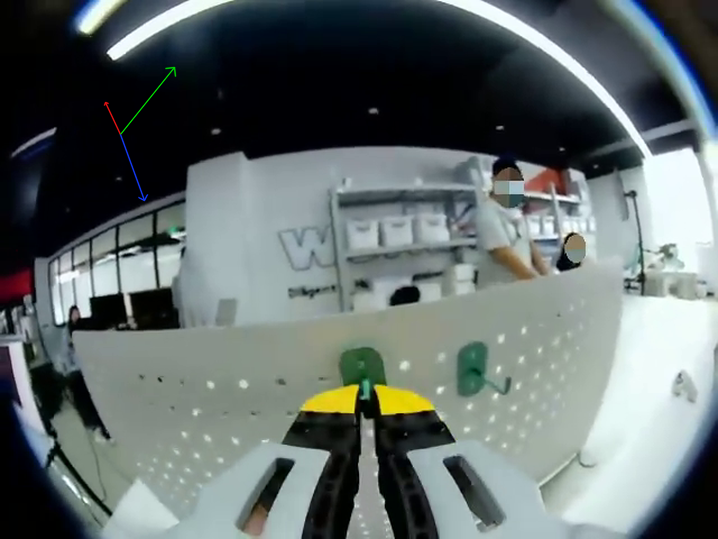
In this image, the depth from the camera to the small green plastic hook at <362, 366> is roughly thirteen centimetres.
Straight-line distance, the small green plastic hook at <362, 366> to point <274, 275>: two hundred fifty-five centimetres.
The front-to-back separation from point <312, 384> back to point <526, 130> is two hundred nine centimetres.
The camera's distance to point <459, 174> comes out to two hundred sixty centimetres.
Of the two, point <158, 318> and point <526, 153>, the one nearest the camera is point <158, 318>.
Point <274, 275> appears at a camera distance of two hundred forty-nine centimetres.
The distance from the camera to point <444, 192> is two hundred forty-two centimetres.
